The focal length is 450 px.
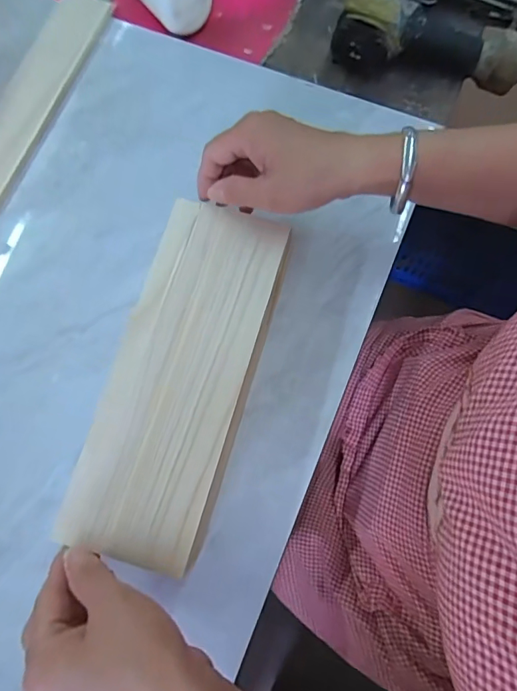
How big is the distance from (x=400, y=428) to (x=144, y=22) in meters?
0.519

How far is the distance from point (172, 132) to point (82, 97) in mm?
104

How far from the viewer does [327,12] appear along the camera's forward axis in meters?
0.501

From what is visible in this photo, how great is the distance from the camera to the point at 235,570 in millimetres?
377

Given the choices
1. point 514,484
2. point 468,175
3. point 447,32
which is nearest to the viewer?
point 514,484

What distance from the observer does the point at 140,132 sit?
1.562 ft

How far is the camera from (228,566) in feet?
1.241

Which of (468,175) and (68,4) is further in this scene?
(68,4)

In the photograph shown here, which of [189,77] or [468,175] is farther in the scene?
[189,77]

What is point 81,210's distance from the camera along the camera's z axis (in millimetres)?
460

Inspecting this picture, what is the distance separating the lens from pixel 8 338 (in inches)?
17.00

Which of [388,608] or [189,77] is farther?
[189,77]

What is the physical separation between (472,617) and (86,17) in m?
0.640

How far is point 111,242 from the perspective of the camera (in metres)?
0.453

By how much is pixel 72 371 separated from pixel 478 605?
0.365m

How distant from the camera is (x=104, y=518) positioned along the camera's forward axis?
336mm

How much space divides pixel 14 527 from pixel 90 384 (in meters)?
0.134

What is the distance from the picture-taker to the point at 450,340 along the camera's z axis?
17.33 inches

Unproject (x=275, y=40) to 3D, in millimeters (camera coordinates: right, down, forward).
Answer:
(20, -350, 505)

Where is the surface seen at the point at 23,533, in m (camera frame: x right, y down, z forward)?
(-0.200, 0.160, 0.403)

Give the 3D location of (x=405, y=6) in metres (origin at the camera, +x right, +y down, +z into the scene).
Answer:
(0.151, -0.346, 0.442)

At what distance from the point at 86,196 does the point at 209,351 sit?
23.2 centimetres

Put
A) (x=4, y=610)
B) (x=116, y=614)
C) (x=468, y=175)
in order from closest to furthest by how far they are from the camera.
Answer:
1. (x=116, y=614)
2. (x=468, y=175)
3. (x=4, y=610)
